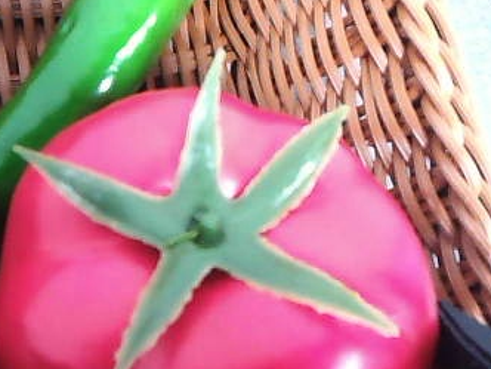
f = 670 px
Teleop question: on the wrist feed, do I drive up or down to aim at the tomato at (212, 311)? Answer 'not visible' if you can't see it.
up
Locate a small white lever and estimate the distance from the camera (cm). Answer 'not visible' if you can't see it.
not visible
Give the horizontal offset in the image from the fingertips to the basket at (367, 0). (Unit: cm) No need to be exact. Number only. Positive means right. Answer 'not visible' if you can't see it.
3
